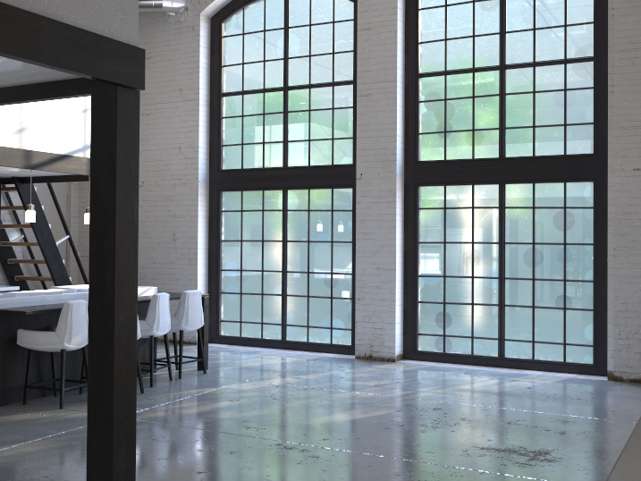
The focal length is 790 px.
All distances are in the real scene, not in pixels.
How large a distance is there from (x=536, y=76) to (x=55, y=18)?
23.8ft

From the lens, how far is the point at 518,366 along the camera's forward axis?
31.0ft

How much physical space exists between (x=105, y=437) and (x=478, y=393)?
5.03 meters

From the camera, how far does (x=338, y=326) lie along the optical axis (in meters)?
10.6

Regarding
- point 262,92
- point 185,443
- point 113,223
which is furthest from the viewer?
point 262,92

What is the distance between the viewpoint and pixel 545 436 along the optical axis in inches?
243

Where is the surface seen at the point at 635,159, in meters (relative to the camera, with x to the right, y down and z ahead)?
(3.39, -0.87, 8.62)

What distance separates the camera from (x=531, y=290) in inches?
372

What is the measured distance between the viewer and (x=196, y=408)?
7045 mm

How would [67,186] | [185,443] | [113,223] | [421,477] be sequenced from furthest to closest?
1. [67,186]
2. [185,443]
3. [421,477]
4. [113,223]

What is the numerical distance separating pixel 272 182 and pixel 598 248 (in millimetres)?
4380

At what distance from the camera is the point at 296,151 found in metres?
10.9

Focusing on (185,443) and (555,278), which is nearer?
(185,443)

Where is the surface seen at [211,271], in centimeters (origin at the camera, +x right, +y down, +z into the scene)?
(-158, 45, 1147)

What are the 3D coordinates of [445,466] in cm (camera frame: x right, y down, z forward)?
(83, 151, 534)

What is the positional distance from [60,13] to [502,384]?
21.1 ft

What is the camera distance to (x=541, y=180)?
9327 millimetres

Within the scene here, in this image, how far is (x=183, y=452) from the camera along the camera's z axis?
18.3 ft

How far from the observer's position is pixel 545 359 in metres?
9.36

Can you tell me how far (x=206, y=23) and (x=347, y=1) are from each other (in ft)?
7.16

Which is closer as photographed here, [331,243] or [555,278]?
[555,278]

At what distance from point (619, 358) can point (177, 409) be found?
190 inches

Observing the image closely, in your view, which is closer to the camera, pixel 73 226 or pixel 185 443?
pixel 185 443
